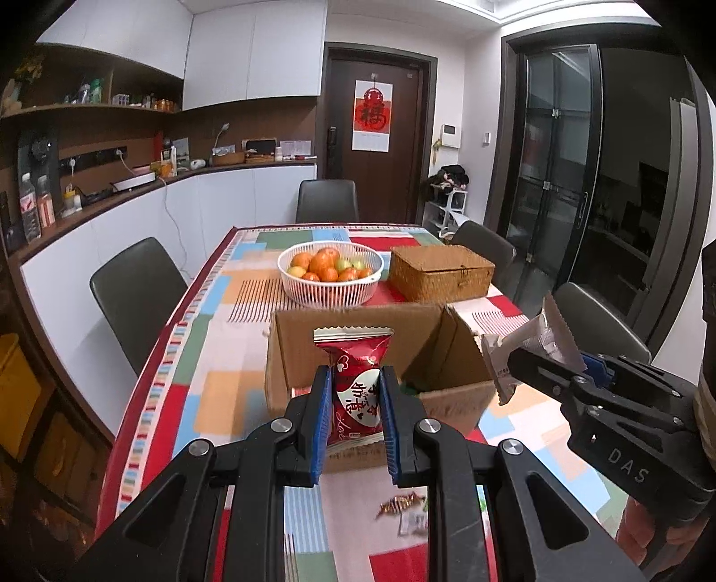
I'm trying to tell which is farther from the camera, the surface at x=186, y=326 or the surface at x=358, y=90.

The surface at x=358, y=90

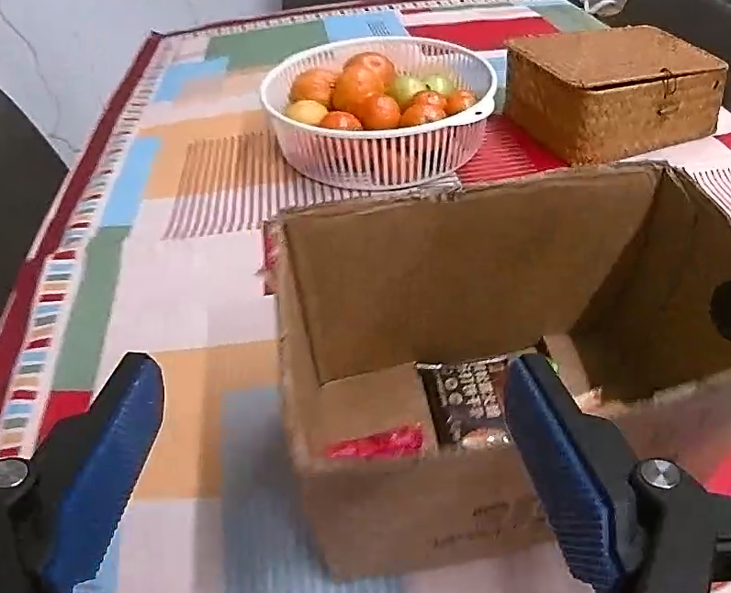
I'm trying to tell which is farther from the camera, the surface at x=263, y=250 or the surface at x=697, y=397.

The surface at x=263, y=250

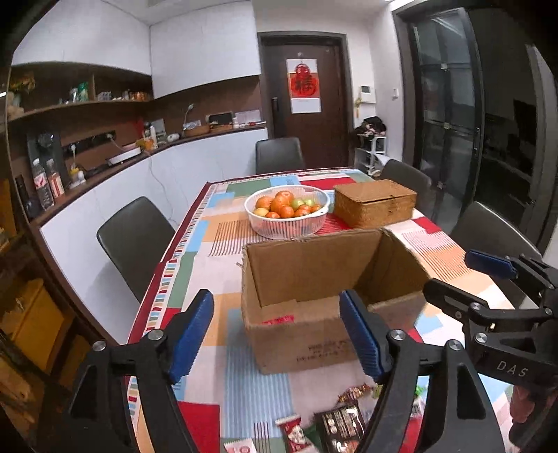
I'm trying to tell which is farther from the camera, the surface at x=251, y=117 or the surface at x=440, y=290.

The surface at x=251, y=117

